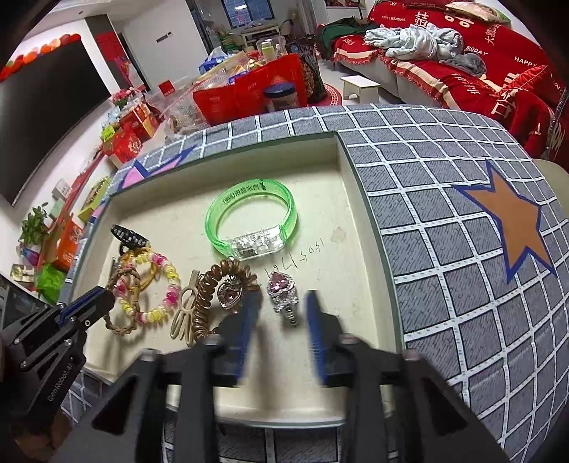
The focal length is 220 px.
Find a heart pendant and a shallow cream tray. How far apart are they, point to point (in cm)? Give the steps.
Heart pendant: pixel (230, 291), depth ≈ 13.8 cm
Shallow cream tray: pixel (334, 254), depth ≈ 14.9 cm
Offset across the image ≈ 7.4 cm
Depth offset = 14.9 - 13.8 = 1.1 cm
Distance = sqrt(offset across the image^2 + depth offset^2) = sqrt(7.4^2 + 1.1^2) = 7.5 cm
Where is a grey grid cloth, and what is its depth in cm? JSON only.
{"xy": [429, 240], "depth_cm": 13.8}
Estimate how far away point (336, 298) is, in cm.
13.3
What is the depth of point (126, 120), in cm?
163.3
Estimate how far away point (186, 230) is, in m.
0.193
